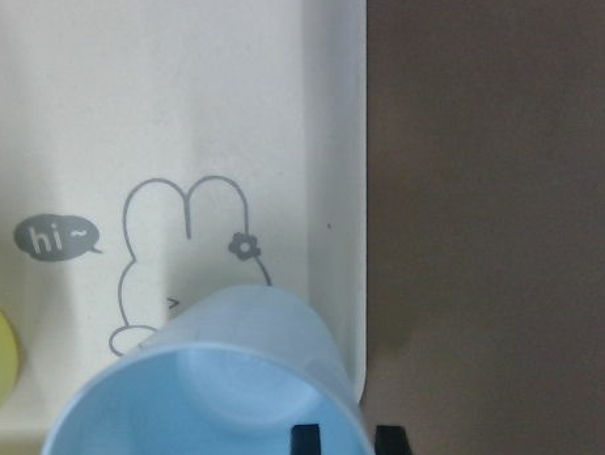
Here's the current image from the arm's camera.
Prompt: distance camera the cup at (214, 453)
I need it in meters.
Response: roughly 0.202 meters

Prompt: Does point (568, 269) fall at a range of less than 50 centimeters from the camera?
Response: yes

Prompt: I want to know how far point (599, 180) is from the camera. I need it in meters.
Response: roughly 0.206 meters

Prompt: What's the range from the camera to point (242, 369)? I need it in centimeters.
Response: roughly 21.5 centimeters

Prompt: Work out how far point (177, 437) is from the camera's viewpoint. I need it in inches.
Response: roughly 7.8 inches

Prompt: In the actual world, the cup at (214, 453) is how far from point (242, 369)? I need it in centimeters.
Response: roughly 3.0 centimeters

